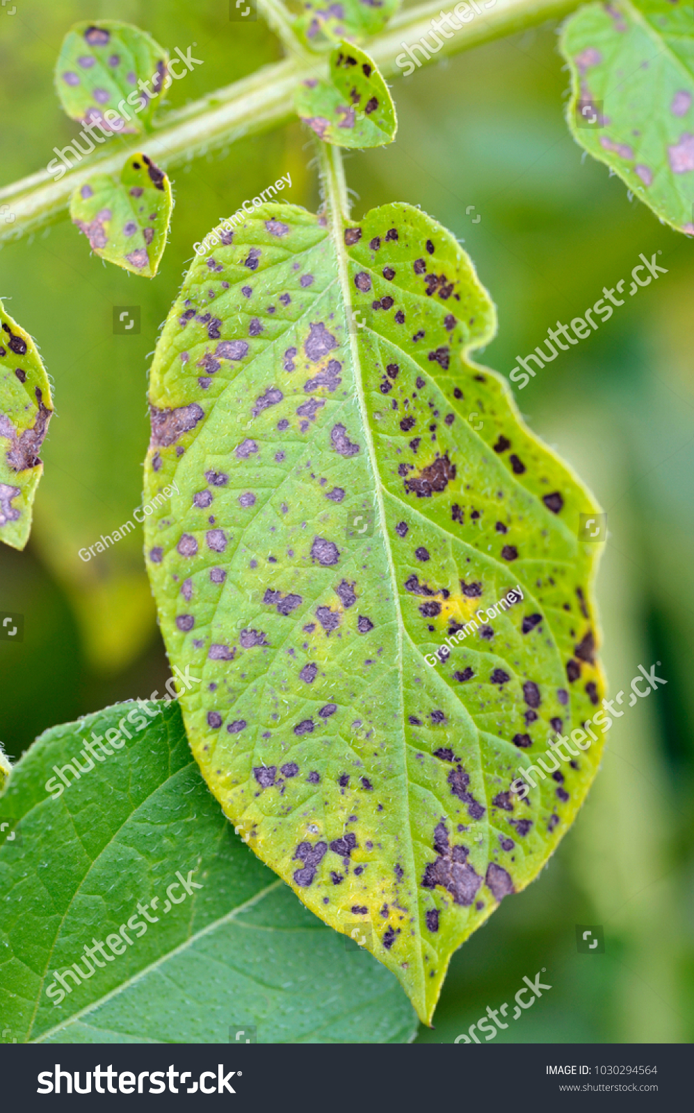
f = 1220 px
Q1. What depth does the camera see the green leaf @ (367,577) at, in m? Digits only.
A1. 0.122

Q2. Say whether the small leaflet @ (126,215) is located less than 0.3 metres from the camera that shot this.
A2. Yep

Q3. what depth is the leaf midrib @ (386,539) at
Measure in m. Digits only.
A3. 0.123

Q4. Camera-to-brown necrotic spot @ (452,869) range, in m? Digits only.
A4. 0.119

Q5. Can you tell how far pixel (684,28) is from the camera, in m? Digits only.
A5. 0.138

